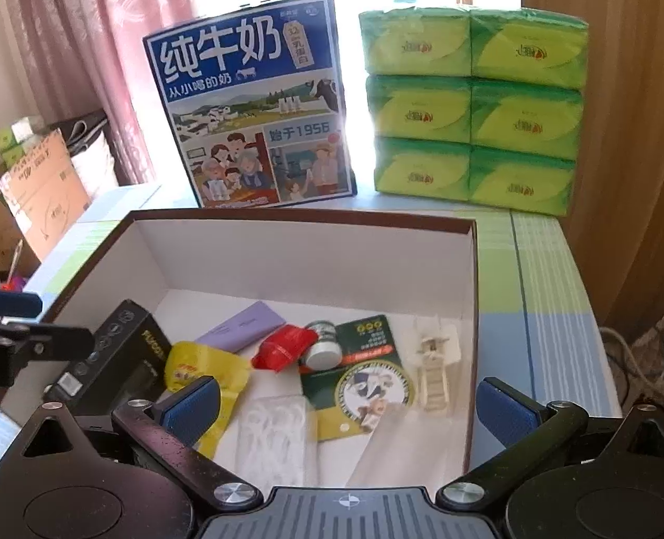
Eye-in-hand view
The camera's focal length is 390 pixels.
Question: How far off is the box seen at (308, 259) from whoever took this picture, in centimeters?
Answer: 35.4 centimeters

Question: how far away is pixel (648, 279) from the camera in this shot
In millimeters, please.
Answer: 626 millimeters

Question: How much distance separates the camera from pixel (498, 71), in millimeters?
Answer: 366 millimeters

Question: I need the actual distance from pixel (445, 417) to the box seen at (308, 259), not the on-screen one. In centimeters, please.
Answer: 18.0 centimeters

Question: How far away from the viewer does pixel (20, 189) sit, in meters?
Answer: 0.927 meters

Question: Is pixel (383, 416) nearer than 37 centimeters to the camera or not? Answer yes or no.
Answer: yes

